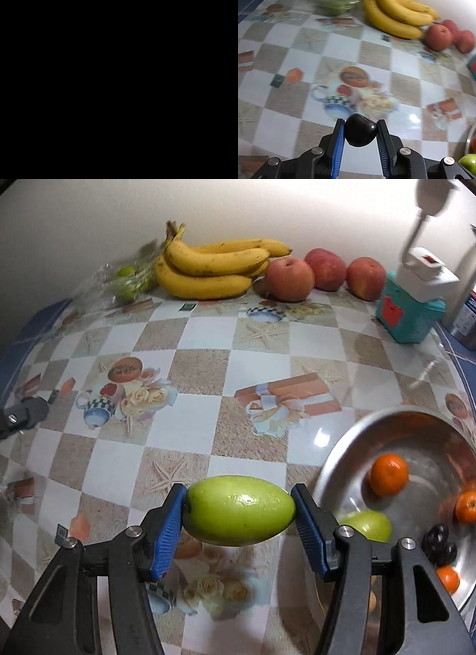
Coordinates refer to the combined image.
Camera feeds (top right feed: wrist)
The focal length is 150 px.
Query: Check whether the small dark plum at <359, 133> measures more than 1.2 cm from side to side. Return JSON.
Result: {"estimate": true}
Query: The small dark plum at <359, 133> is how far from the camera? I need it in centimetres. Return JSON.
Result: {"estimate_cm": 10.7}
